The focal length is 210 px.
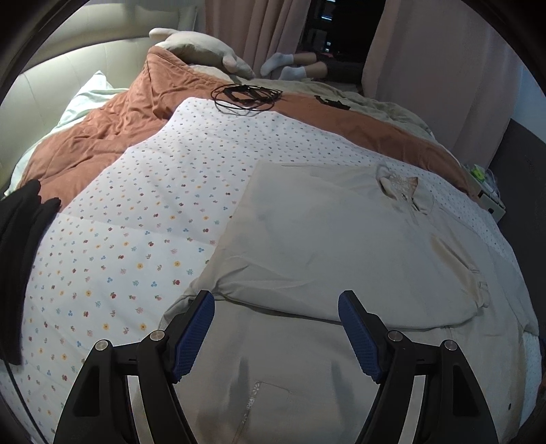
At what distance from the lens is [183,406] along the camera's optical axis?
120mm

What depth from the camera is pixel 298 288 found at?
8.76 inches

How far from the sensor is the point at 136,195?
298mm

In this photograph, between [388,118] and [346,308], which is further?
[388,118]

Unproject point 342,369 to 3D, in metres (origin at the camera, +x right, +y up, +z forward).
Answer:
(0.066, -0.126, 0.165)

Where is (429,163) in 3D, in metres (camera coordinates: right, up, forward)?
(0.551, 0.260, 0.556)

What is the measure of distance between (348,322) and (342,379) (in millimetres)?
115

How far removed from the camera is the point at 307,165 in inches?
16.83

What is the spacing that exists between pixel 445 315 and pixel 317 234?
0.772ft

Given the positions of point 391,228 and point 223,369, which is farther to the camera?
point 391,228

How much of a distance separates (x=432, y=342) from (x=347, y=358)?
12.9cm

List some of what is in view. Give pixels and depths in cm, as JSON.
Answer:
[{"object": "large beige zip-collar garment", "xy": [328, 239], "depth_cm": 28.3}, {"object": "flowered quilt", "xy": [137, 212], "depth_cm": 27.2}, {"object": "brown duvet", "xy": [113, 130], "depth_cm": 45.8}]

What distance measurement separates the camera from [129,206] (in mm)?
279

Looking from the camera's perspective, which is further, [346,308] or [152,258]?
[152,258]

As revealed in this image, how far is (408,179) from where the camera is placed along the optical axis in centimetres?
48.3

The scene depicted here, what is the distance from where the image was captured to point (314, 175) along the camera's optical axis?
0.401m

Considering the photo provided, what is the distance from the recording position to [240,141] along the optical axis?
0.479 m

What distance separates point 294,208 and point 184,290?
195 mm
